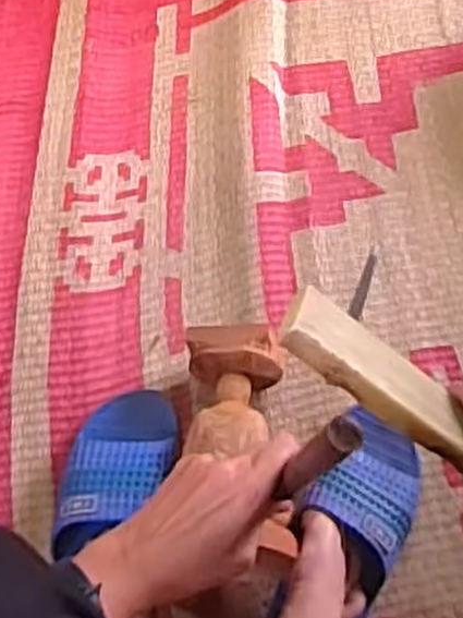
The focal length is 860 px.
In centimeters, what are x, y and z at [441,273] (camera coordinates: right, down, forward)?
(20.1, -3.5, 81.5)

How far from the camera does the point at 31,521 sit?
29.63 inches

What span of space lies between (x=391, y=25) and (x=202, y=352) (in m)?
0.44

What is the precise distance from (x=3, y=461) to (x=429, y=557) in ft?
1.18

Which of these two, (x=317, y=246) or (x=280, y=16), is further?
(x=280, y=16)

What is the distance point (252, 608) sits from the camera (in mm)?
728

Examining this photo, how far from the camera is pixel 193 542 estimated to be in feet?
1.89

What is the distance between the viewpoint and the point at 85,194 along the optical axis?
2.764 feet

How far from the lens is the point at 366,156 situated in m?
0.86

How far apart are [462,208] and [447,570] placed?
1.062 feet

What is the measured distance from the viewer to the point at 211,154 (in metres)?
0.86

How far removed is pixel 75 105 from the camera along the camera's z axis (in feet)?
2.85

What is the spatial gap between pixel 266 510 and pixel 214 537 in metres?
0.04

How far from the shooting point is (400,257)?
32.35 inches

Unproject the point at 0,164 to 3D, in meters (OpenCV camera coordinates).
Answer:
(-0.226, -0.144, 0.857)

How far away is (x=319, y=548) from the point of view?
26.55 inches

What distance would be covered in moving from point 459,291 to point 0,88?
0.50 m

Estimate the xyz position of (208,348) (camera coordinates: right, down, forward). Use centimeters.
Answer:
(-1.7, 2.9, 72.7)

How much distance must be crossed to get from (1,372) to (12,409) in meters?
0.04

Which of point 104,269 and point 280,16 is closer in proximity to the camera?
point 104,269
